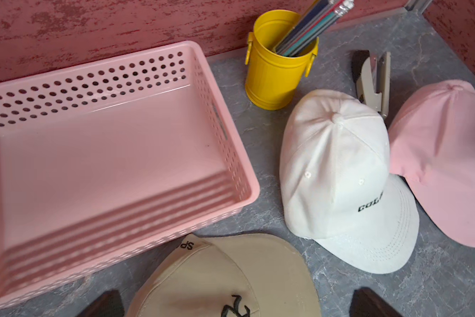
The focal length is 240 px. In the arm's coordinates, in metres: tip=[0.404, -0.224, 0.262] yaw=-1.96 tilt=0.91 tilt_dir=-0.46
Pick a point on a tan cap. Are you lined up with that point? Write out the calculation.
Tan cap: pixel (211, 303)
Where the gripper would land if it went straight down: (219, 290)
Gap right in the picture ≈ -0.008 m
Gap up in the picture ≈ -0.011 m
Picture right, in the arm's axes = (cos(yaw), sin(yaw)) = (cos(-1.96), sin(-1.96)) = (-0.379, -0.925)
Picture up, in the arm's axes = (-sin(yaw), cos(yaw)) = (0.925, -0.379)
Move = gap right * picture right + gap up * picture up = -0.008 * (-0.379, -0.925) + (-0.011) * (0.925, -0.379) = (-0.007, 0.012) m
New position = tip + move = (0.404, -0.224) + (-0.007, 0.012) = (0.397, -0.212) m
Distance to move = sqrt((-0.007)^2 + 0.012^2) = 0.014 m
Lined up (within 0.02 m)? 0.014 < 0.02, so yes
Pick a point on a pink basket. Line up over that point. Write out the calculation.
Pink basket: pixel (241, 182)
Where the gripper would land if it went straight down: (219, 290)
Gap right in the picture ≈ 0.026 m
Gap up in the picture ≈ 0.124 m
Picture right, in the arm's axes = (cos(yaw), sin(yaw)) = (cos(-1.96), sin(-1.96)) = (-0.379, -0.925)
Picture up, in the arm's axes = (-sin(yaw), cos(yaw)) = (0.925, -0.379)
Move = gap right * picture right + gap up * picture up = 0.026 * (-0.379, -0.925) + 0.124 * (0.925, -0.379) = (0.105, -0.071) m
New position = tip + move = (0.404, -0.224) + (0.105, -0.071) = (0.509, -0.295) m
Distance to move = sqrt(0.105^2 + (-0.071)^2) = 0.127 m
Already lined up (within 0.02 m)? 0.127 >= 0.02, so no
